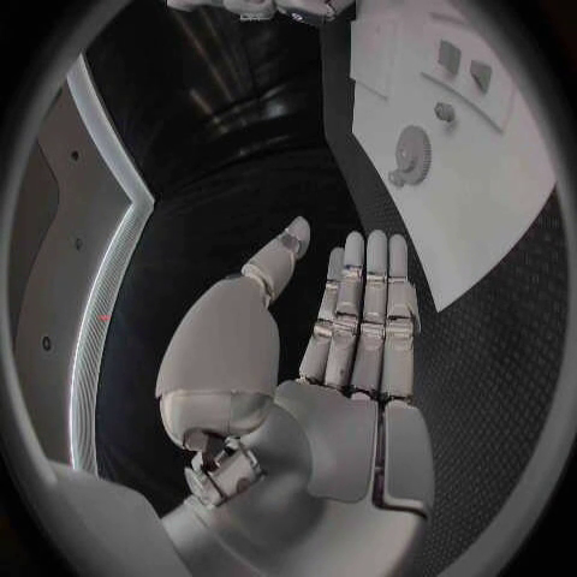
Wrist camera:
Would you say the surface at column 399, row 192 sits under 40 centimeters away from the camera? Yep.
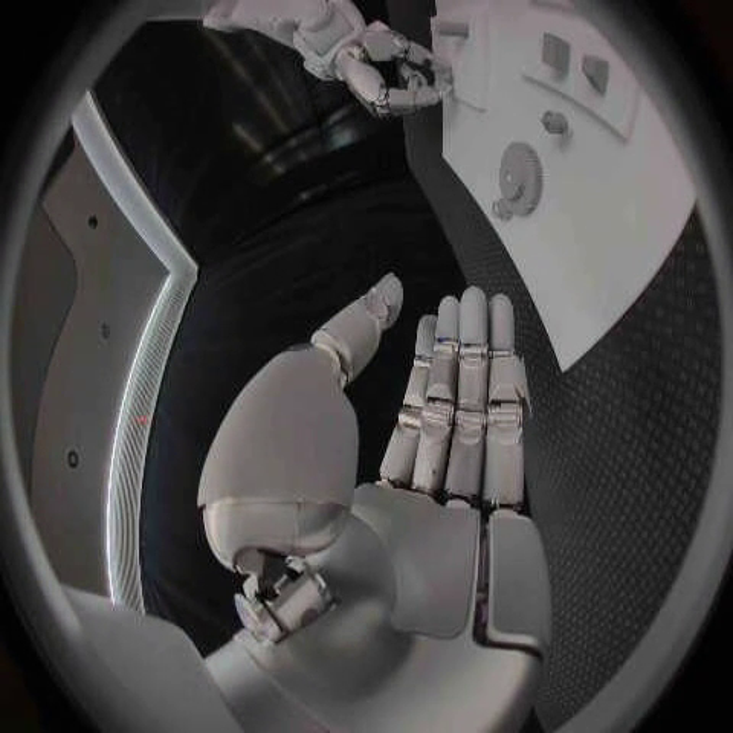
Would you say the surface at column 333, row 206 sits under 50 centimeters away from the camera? Nope.
